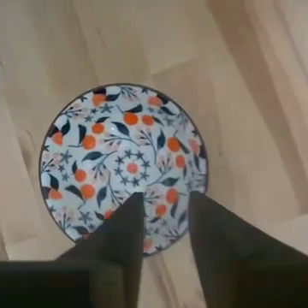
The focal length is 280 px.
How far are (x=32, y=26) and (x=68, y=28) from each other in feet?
0.122

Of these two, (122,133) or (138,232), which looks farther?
(122,133)

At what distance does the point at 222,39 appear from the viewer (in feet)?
0.774

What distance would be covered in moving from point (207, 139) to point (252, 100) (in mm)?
48

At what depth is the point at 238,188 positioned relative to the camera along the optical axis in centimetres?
23.4

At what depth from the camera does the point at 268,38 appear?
232 mm

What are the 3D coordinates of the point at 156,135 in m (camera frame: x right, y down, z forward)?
(0.001, -0.015, 0.225)

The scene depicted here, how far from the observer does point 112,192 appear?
23.3cm

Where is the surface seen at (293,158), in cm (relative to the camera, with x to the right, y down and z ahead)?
(11.3, 0.4, 22.9)

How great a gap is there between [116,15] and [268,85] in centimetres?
14.6

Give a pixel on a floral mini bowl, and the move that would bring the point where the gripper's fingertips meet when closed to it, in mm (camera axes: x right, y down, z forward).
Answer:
(127, 163), offset (-28, -12, 125)

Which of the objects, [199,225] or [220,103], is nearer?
[199,225]

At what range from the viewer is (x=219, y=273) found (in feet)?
0.248

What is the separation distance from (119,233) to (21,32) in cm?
26.0

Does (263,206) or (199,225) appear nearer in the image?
(199,225)

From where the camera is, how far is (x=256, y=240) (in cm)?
6.9

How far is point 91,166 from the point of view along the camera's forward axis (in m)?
0.230

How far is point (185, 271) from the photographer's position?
0.779 ft
